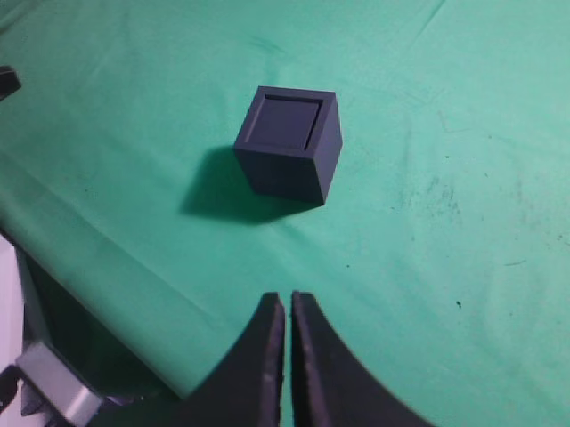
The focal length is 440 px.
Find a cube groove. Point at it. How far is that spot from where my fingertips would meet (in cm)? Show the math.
Where the fingertips would meet: at (282, 288), depth ≈ 12.1 cm
Cube groove: at (285, 123), depth ≈ 40.8 cm
Forward = object depth - fingertip depth = 40.8 - 12.1 = 28.7 cm
Right of the fingertips ≈ 0.0 cm
Down from the fingertips ≈ -9.5 cm
Straight-line distance = √(forward² + right² + down²) = √(28.7² + 0.0² + (-9.5)²) = 30.2 cm
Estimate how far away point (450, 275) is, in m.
0.386
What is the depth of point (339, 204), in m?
0.444
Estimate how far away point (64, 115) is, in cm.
60.5
